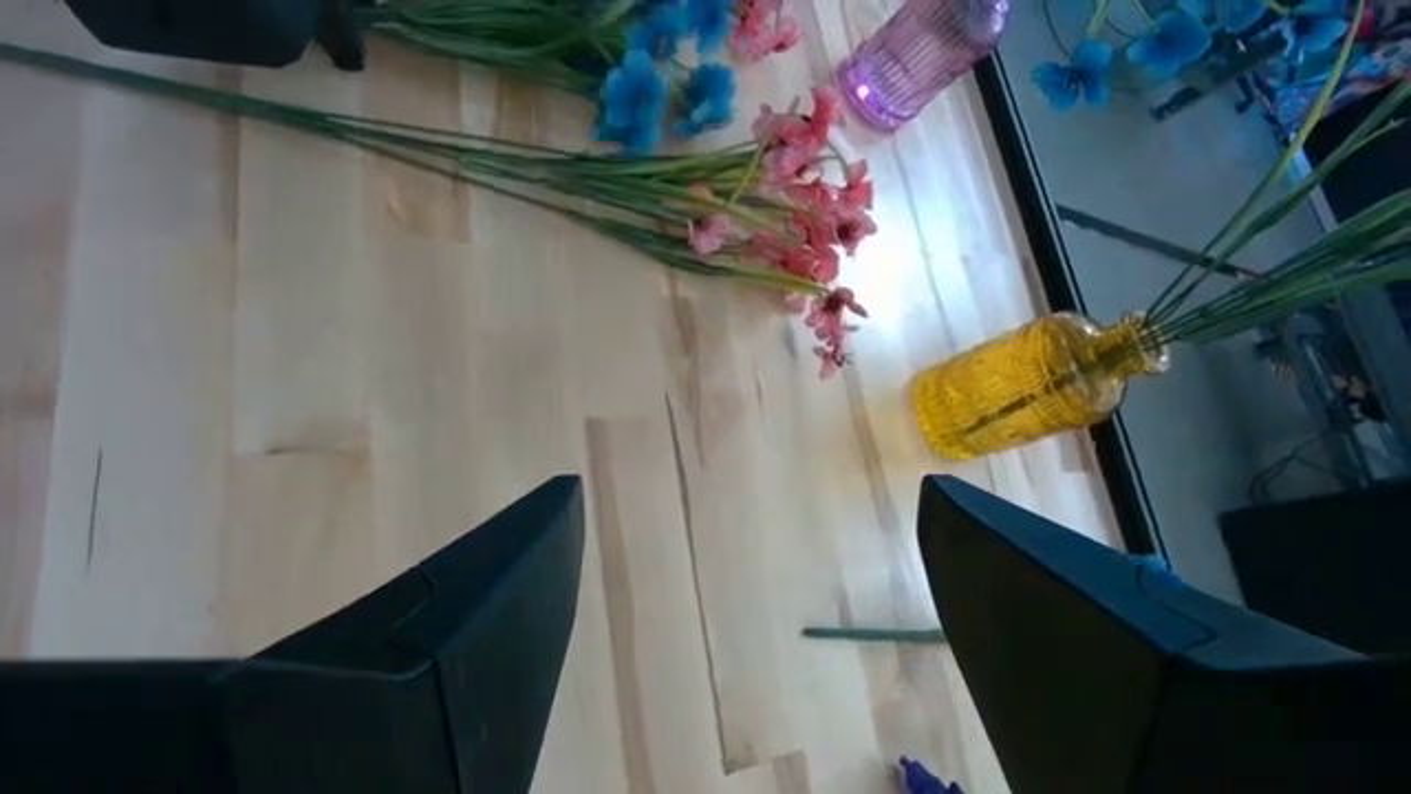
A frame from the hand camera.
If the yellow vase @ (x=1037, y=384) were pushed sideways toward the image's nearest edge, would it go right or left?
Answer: Right
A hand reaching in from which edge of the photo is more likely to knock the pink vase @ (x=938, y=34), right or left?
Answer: Right
